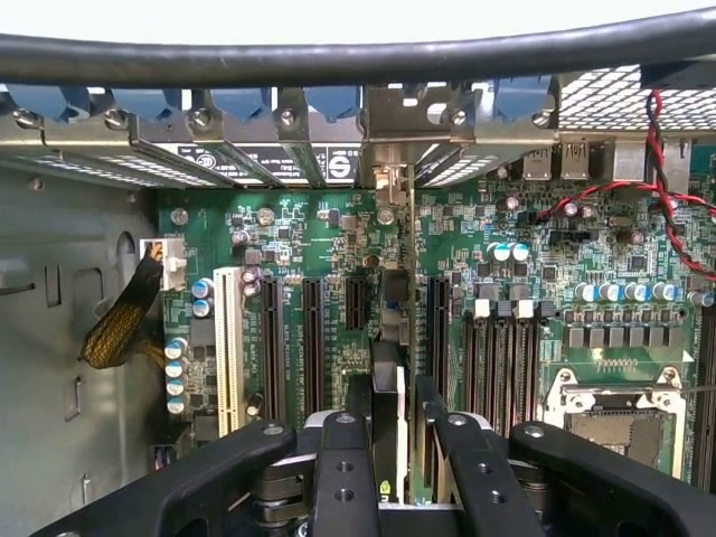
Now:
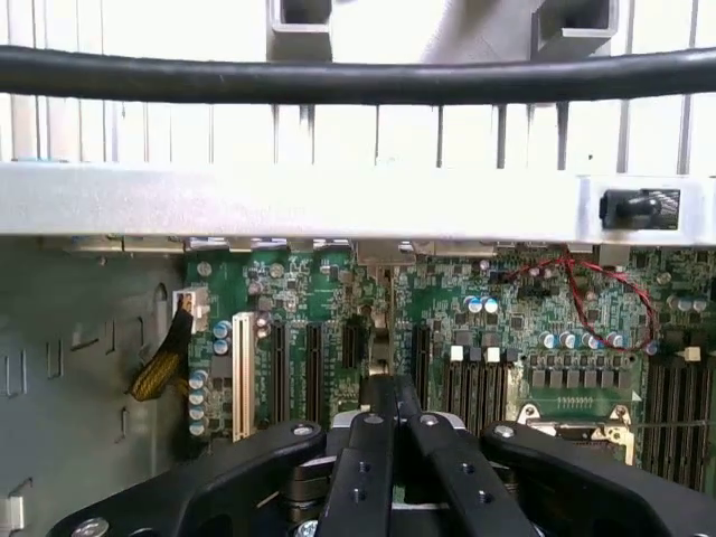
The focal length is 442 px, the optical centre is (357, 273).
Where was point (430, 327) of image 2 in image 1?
[448, 280]
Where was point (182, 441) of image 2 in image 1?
[160, 420]
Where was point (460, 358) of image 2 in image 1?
[486, 314]
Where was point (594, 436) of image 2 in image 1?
[640, 404]
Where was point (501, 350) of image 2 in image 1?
[535, 304]
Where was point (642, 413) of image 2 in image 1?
[695, 375]
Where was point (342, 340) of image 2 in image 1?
[346, 298]
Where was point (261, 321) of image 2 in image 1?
[248, 276]
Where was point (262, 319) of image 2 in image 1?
[249, 273]
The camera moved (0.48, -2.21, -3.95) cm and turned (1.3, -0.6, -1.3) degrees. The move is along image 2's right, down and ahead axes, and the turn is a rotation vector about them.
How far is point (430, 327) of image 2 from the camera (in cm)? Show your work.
Same point in image 1: (448, 280)
Lens distortion: small
Without the rotation = (448, 280) rotated by (-1.3, 0.6, 1.3) degrees = (453, 292)
Shift in y = 292 - 327 = -35 px
Pixels from centre = 292 - 273 = 19 px
Depth = (focal length · move down - pixels from centre · move ahead) / shift = (442 · (-2.21) - 19 · (-3.95)) / (-35) = (-976.82 - (-75.05)) / (-35) = -901.77 / (-35) = 25.8 cm
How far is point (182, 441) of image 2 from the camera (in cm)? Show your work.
Same point in image 1: (160, 420)
Lens distortion: small
Without the rotation = (160, 420) rotated by (-1.3, 0.6, 1.3) degrees = (161, 426)
Shift in x = 161 - 182 = -21 px
Pixels from centre = 161 - 357 = -196 px
Depth = (focal length · move right - pixels from centre · move ahead) / shift = (442 · 0.48 - (-196) · (-3.95)) / (-21) = (212.16 - 774.2) / (-21) = -562.04 / (-21) = 26.8 cm
